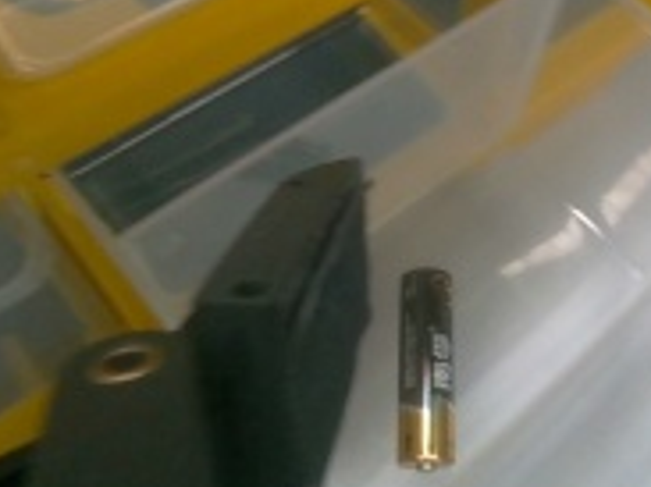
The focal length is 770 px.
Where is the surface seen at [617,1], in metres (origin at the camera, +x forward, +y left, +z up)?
(0.161, -0.065, 0.054)

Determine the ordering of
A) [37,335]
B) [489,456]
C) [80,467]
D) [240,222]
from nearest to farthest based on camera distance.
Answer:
[80,467] < [240,222] < [37,335] < [489,456]

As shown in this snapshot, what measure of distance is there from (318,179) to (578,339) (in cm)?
15.6

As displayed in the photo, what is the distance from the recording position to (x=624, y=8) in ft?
0.53

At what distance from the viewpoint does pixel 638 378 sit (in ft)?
0.74

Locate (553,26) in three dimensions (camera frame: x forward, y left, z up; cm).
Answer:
(18.4, -5.7, 5.4)

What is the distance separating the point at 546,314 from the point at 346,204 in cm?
15.8

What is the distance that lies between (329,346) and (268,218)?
0.055ft

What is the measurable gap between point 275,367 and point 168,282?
0.237 feet

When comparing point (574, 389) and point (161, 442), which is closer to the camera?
point (161, 442)

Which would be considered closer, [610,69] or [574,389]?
[574,389]

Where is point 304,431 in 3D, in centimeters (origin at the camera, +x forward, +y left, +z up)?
(8.0, 0.2, -1.8)

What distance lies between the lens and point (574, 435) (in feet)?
0.72

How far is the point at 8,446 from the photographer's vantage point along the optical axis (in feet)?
0.67

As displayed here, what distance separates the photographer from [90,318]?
0.645 ft

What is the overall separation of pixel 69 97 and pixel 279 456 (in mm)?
77

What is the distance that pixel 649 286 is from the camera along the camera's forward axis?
0.24 m

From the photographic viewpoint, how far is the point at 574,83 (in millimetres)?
252

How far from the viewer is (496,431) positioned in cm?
22.2

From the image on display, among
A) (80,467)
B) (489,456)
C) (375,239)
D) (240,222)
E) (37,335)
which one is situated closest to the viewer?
(80,467)

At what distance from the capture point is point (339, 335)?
91 millimetres

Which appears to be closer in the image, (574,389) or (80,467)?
(80,467)

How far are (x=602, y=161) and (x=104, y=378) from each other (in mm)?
222
